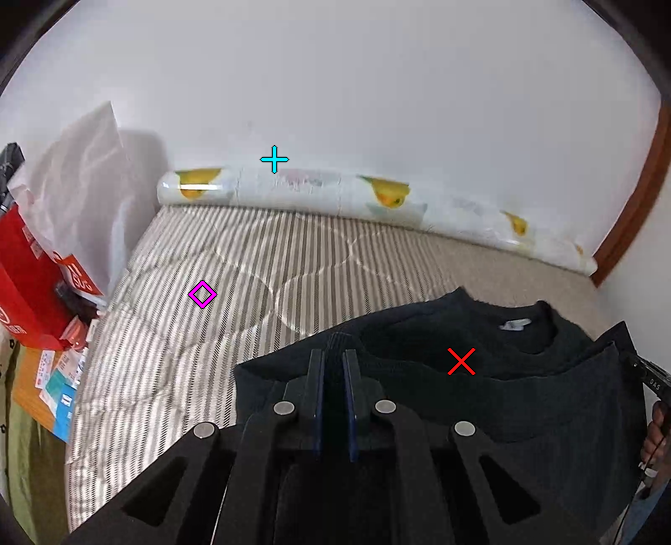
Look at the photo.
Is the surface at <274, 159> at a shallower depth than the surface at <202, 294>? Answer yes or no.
no
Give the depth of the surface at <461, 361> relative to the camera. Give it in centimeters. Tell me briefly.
Looks like 19.0 cm.
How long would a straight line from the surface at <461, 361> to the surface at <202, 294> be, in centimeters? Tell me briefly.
Around 23.2 cm.
